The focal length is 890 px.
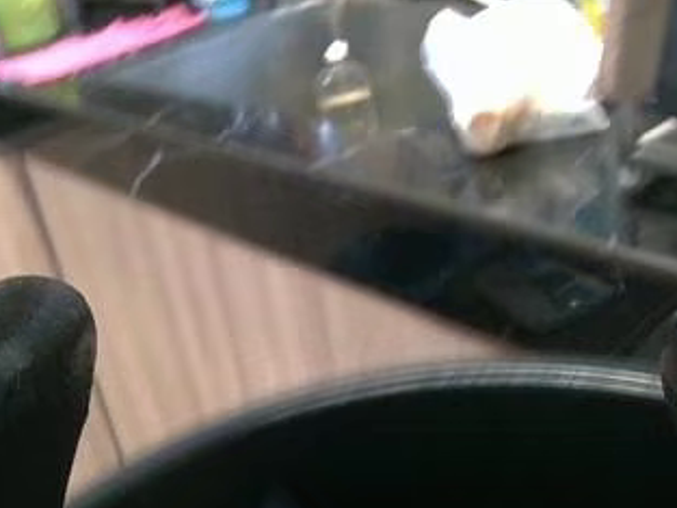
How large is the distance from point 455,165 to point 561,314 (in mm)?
155

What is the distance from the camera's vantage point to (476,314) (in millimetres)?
665

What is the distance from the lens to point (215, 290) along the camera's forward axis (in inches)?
39.36

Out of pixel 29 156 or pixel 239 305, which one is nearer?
pixel 239 305

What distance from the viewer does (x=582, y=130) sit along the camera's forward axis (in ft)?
2.25

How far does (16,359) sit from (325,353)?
0.80 metres

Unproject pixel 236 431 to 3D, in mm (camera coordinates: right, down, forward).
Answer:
(-36, 61, 307)

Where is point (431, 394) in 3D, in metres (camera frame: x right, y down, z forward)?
(0.032, 0.050, 0.317)

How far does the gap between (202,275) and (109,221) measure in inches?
7.87

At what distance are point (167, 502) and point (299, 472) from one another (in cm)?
4.9

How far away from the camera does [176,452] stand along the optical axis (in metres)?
0.30

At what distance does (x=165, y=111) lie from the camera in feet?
3.15

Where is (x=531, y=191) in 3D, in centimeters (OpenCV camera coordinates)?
(13.4, -4.4, 62.5)

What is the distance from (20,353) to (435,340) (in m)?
0.66

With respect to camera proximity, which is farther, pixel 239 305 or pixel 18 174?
pixel 18 174

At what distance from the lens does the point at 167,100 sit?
99.4 centimetres

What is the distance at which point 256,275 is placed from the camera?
0.91 meters

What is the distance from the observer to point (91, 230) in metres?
1.20

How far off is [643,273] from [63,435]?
0.48 m

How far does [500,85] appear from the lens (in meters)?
0.67
